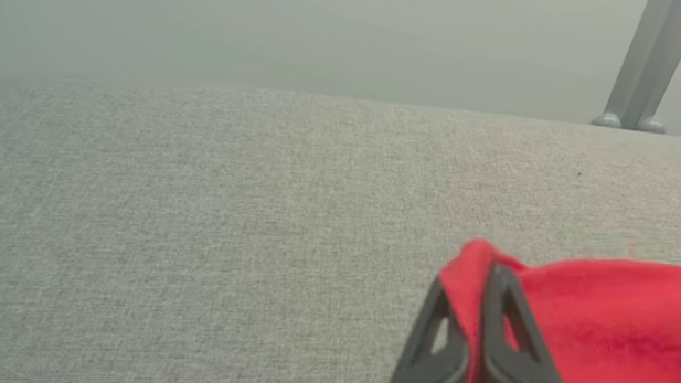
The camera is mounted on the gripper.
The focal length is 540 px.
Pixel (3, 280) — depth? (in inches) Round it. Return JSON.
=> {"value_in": 9}
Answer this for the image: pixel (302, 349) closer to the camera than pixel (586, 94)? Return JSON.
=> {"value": true}
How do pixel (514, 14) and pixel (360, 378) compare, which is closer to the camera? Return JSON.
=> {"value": "pixel (360, 378)"}
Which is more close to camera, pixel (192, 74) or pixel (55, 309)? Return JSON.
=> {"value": "pixel (55, 309)"}
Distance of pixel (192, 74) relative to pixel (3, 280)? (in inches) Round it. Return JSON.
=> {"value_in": 19}
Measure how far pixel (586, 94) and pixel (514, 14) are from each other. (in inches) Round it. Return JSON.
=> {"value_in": 6}
